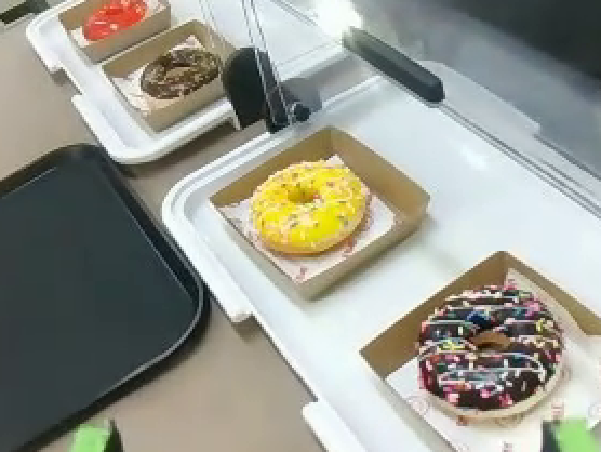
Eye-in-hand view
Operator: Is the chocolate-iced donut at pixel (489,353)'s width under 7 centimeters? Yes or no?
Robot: no
